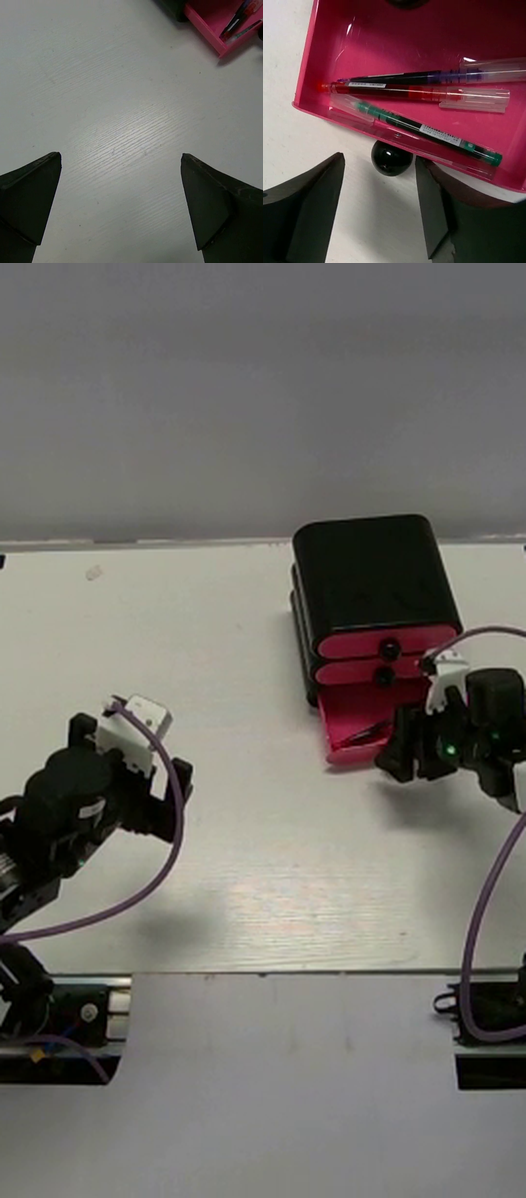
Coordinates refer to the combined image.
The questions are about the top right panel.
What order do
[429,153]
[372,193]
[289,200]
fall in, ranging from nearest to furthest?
[289,200], [429,153], [372,193]

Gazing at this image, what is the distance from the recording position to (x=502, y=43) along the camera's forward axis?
0.477 ft

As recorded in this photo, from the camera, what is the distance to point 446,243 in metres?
0.076

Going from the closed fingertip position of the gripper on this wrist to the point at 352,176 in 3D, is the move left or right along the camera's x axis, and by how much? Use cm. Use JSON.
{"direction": "left", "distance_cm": 2.8}

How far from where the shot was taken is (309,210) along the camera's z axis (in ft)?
0.277

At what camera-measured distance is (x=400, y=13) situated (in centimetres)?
16.7

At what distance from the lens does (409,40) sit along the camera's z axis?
16.7cm

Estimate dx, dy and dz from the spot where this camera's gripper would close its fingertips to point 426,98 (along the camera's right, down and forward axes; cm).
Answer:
(3.3, -4.3, 0.7)

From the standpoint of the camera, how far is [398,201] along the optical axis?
0.181m

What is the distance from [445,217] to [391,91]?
0.344 ft

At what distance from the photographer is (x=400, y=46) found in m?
0.170

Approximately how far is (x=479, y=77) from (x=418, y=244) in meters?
0.138

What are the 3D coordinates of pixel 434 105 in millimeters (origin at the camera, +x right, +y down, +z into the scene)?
(30, -20, 163)

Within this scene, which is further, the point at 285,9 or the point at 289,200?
the point at 285,9

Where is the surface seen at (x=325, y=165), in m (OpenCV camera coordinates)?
(-0.037, 0.019, 0.115)

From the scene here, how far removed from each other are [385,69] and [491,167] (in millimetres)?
108

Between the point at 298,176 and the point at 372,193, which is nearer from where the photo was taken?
the point at 298,176

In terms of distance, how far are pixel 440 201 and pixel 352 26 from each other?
0.157m

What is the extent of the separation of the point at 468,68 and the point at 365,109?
8.2 centimetres

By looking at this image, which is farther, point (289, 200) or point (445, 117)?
point (445, 117)

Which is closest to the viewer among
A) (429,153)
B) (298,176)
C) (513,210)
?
(513,210)

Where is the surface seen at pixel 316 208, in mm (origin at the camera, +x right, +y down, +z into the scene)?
(-34, 34, 93)

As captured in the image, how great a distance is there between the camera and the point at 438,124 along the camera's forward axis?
162mm

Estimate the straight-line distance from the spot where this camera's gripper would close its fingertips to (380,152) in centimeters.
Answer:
0.5

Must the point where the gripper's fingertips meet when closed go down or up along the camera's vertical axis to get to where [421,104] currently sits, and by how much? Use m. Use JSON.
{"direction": "up", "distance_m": 0.040}

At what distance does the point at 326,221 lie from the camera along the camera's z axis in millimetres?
108

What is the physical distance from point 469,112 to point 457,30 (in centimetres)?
5.9
